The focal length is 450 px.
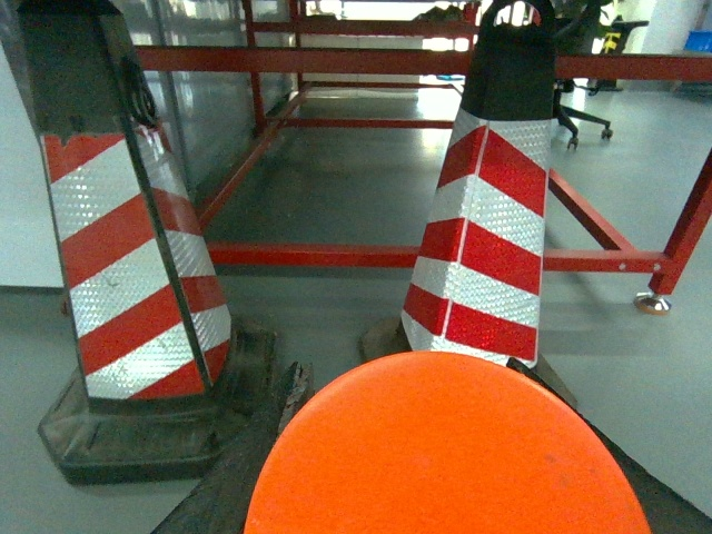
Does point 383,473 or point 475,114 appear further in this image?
point 475,114

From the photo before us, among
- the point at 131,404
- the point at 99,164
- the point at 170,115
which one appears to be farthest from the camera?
the point at 170,115

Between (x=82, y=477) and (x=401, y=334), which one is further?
(x=401, y=334)

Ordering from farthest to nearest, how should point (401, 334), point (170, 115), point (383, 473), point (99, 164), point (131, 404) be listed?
point (170, 115) > point (401, 334) > point (131, 404) > point (99, 164) > point (383, 473)

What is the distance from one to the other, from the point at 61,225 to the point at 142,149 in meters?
0.145

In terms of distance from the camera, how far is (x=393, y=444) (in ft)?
0.202

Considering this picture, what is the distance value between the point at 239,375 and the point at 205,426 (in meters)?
0.117

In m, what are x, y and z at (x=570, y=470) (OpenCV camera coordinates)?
(0.028, 0.027, 0.062)

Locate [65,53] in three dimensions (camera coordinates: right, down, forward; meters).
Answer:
(-0.341, -0.254, 0.505)

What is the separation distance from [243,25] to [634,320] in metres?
2.039

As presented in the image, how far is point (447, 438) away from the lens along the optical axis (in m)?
0.062

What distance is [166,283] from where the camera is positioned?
62.7 centimetres

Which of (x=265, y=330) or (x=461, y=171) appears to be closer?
(x=461, y=171)

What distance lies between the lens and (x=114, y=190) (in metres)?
0.566

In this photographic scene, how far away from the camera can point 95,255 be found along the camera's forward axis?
59.5 cm

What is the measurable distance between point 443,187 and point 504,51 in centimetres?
21.1

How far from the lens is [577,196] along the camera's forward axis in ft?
4.627

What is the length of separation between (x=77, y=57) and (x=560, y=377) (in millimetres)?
946

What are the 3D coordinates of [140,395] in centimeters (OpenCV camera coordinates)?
(-35.1, 18.5, 69.6)

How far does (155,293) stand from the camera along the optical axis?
2.067 feet

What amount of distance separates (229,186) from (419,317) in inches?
36.45

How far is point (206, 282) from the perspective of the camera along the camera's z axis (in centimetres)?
74.0

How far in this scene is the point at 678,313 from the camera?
3.687 feet
